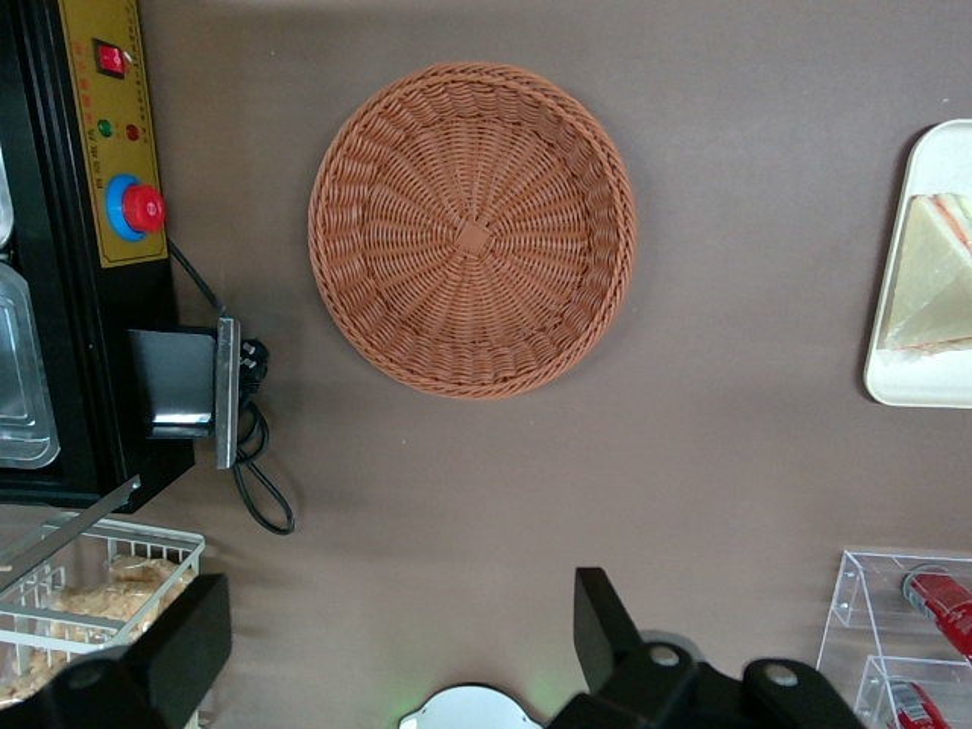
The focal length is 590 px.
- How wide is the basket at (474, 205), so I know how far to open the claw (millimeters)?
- 290mm.
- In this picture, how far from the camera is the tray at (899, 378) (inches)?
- 22.9in.
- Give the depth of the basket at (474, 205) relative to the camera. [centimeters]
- 55.8cm.
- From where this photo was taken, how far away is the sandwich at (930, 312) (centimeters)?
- 56.2cm.
